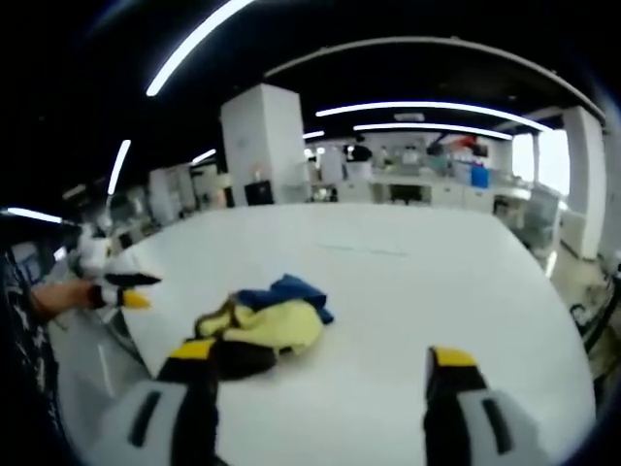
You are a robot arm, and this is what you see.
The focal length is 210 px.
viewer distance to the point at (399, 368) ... 231mm
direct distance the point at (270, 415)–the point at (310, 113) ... 5787mm
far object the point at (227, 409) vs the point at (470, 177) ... The point at (470, 177)
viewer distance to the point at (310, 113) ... 4473mm
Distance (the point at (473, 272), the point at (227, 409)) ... 564mm
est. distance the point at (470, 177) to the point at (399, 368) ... 2812mm
